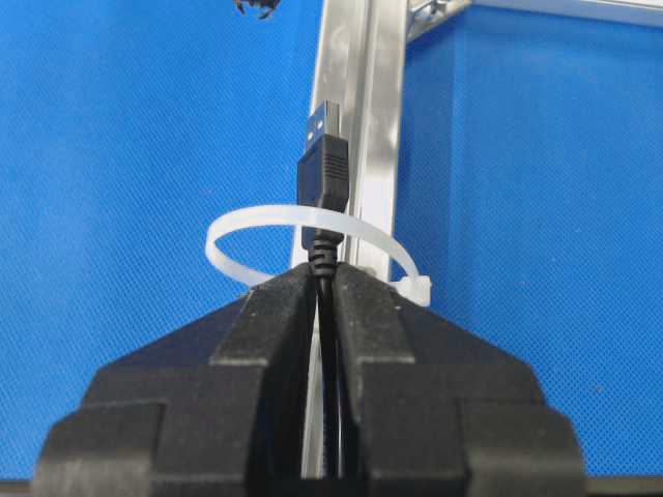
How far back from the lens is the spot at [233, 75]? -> 0.256 metres.
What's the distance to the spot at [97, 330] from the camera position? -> 0.213 metres.
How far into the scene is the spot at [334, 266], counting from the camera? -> 0.157 metres.
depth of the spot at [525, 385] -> 0.078 metres.
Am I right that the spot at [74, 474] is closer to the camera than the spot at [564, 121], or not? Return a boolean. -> True
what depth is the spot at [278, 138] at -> 0.245 metres.
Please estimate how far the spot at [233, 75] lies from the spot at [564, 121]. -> 0.126 metres.
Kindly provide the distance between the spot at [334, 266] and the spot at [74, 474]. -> 0.098 metres.
